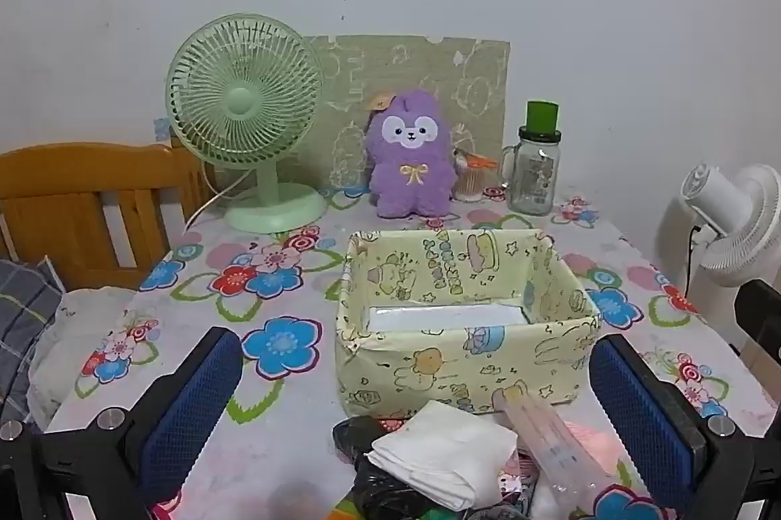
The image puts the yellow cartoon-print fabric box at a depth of 0.273 m.
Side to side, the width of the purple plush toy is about 0.128 m.
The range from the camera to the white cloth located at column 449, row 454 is 0.213 m.
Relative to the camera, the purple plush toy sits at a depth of 0.660 m.
